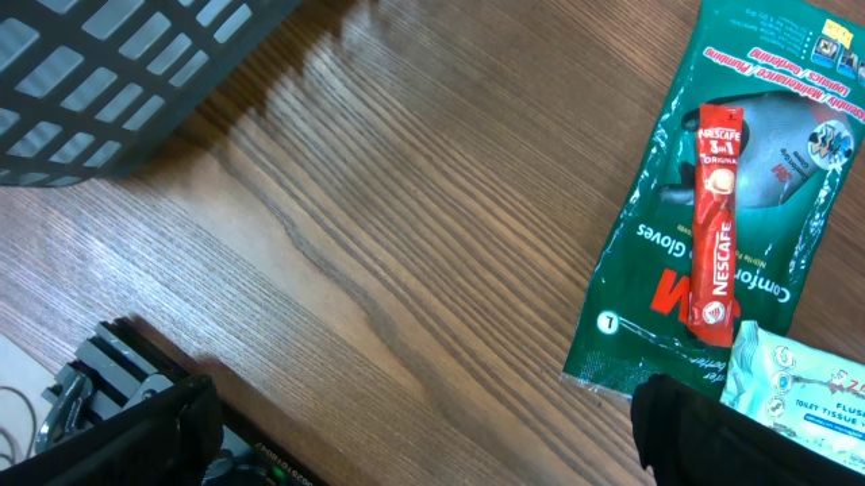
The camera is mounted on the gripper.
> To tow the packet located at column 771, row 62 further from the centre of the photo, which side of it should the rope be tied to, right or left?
Right.
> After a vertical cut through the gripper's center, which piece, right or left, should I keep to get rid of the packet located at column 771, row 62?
Left.
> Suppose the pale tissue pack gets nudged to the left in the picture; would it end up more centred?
Yes.
